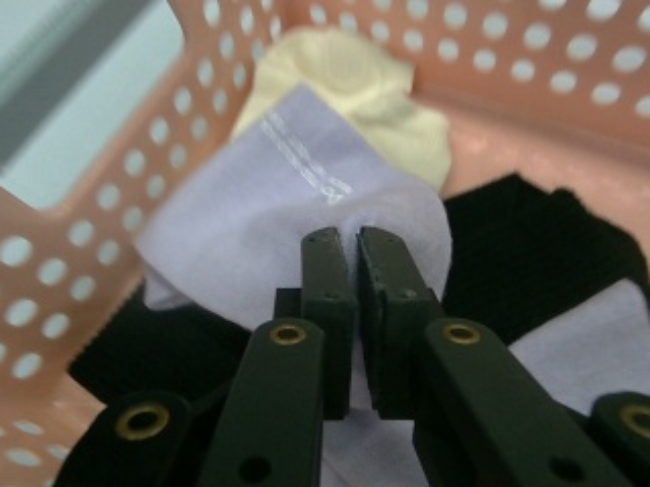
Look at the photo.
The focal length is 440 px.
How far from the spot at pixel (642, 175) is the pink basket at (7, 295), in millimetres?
Close to 220 millimetres.
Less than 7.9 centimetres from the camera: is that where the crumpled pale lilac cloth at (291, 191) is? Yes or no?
No.
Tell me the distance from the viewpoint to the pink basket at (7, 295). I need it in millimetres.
It's about 126 millimetres away.
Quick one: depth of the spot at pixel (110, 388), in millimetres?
Somewhere near 143 millimetres.
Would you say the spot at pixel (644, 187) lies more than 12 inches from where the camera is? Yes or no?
No.
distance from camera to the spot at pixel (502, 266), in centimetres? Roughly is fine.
About 14 centimetres from the camera.
